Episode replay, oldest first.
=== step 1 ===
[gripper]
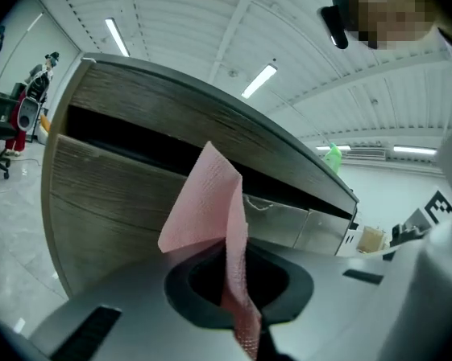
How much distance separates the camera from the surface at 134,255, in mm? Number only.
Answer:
103
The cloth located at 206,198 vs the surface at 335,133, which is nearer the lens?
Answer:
cloth located at 206,198
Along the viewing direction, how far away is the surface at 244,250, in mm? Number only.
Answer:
83
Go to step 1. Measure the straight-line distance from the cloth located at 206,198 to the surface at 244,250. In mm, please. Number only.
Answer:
52
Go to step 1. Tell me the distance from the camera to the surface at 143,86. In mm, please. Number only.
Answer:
81
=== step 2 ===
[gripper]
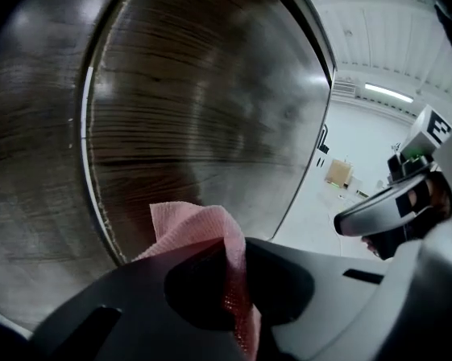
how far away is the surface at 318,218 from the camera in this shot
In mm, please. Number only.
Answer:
974
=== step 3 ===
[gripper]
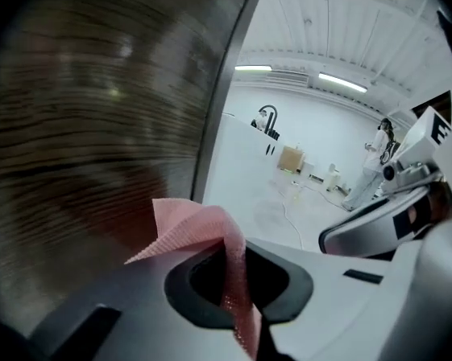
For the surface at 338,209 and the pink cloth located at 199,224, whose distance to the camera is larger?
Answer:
surface at 338,209
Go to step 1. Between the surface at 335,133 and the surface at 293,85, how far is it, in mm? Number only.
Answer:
2011
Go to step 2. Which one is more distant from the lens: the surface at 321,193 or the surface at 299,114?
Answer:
surface at 321,193
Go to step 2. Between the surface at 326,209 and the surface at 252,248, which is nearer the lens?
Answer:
surface at 252,248
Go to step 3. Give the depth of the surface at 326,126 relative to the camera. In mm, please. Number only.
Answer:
2811
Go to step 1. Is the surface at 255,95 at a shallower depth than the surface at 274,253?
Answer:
nope
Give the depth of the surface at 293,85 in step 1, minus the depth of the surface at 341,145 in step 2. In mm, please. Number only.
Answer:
-721
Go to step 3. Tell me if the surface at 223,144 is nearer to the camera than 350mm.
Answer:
nope
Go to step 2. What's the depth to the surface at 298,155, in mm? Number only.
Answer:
212
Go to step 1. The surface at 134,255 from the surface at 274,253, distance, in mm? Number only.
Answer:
138
